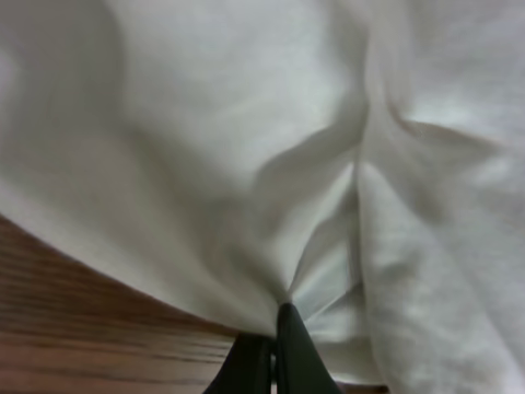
Need to align with the white fabric at (349,158): what's my horizontal and vertical correction? Answer in a sentence.
To center the white fabric at (349,158) on the tool axis, the gripper moves 2.2 cm to the right and 3.6 cm up.
Please estimate how far the white fabric at (349,158) lies ahead of the gripper tips along its pointing axis. Answer in a sentence.
Ignoring sideways offset, the white fabric at (349,158) is ahead of the fingertips along the gripper's axis by 2.9 cm.
